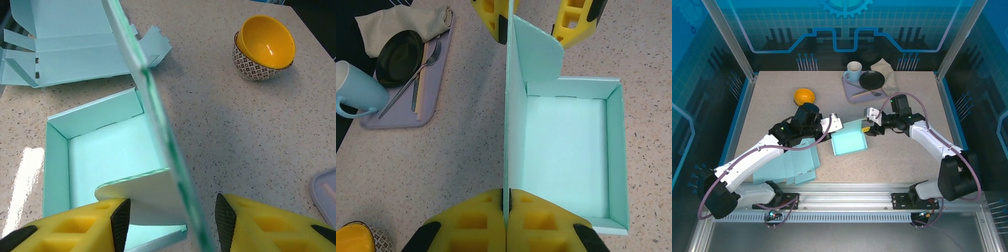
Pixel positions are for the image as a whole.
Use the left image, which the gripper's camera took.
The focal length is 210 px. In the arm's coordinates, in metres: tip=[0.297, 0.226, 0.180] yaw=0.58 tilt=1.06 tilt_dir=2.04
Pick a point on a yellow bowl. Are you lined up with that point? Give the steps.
Yellow bowl: pixel (266, 44)
Spot straight below the gripper: (171, 204)
Offset right in the picture ≈ 0.216 m
Offset up in the picture ≈ 0.339 m
Picture right, in the arm's axes = (cos(yaw), sin(yaw)) = (cos(0.58), sin(0.58)) = (0.836, 0.548)
Picture up, in the arm's axes = (-sin(yaw), cos(yaw)) = (-0.548, 0.836)
Move = offset right × picture right + offset up × picture up = 0.216 × (0.836, 0.548) + 0.339 × (-0.548, 0.836) = (-0.005, 0.402) m
New position = tip + move = (0.297, 0.226) + (-0.005, 0.402) = (0.292, 0.628) m
Distance to move = √((-0.005)² + 0.402²) = 0.402 m
Lined up (within 0.02 m)? 0.402 ≥ 0.02, so no
